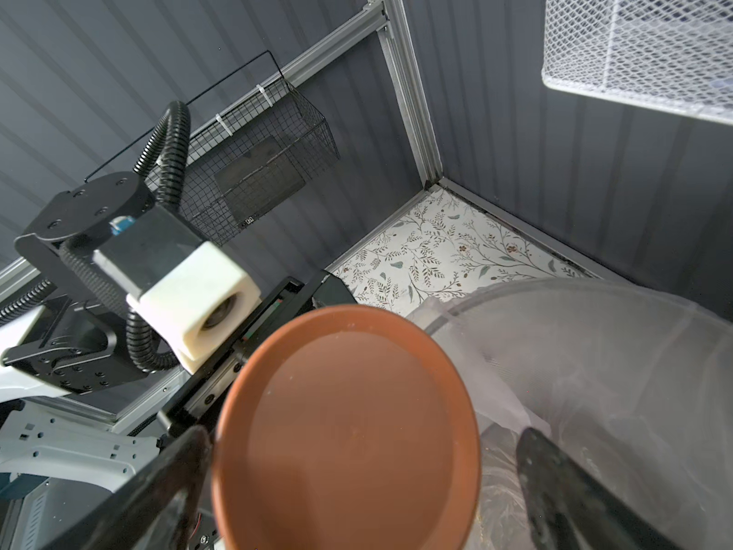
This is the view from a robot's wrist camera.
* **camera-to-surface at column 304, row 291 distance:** 19 cm
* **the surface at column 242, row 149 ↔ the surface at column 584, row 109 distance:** 56 cm
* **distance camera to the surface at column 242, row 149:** 59 cm
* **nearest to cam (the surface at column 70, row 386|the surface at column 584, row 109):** the surface at column 70, row 386
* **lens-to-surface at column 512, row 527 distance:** 37 cm
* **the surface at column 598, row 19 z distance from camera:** 21 cm
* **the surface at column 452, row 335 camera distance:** 25 cm
